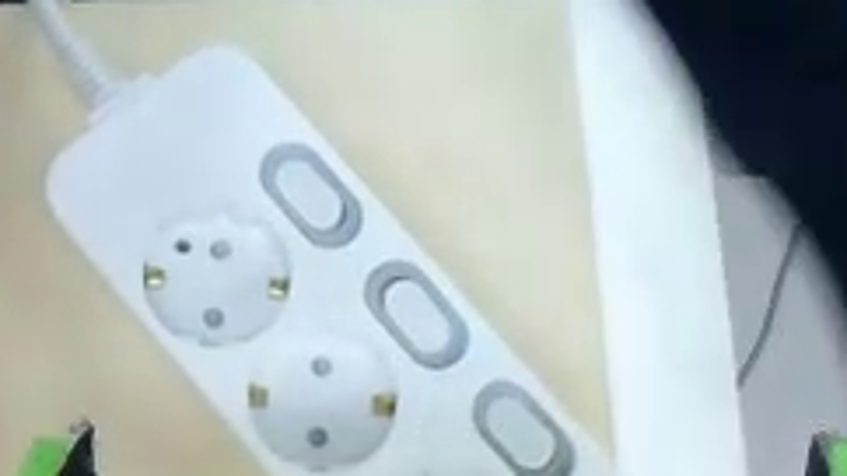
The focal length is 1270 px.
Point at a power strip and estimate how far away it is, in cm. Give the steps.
Pixel: (320, 330)
Endpoints: (240, 439), (439, 267)
Size in the image = sqrt((439 - 240)^2 + (439 - 267)^2) = 263 px
Real size: about 6.8 cm
Distance from the camera = focal length * real size / size in the image = 1270 * 6.8 / 263 = 32.8 cm
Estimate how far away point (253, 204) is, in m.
0.331
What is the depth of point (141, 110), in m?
0.333
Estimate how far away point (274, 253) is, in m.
0.328
